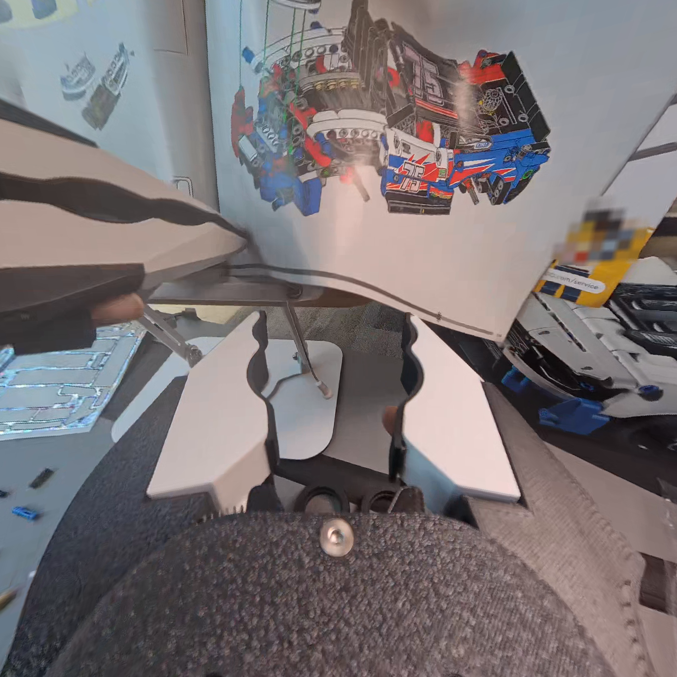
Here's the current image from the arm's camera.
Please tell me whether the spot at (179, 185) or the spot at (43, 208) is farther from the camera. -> the spot at (179, 185)
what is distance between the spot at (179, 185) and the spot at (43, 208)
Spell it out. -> seventy-seven millimetres
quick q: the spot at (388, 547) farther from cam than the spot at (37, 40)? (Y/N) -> N
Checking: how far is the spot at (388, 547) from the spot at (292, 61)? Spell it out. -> one hundred eighty-three millimetres
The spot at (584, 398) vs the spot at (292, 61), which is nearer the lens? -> the spot at (292, 61)
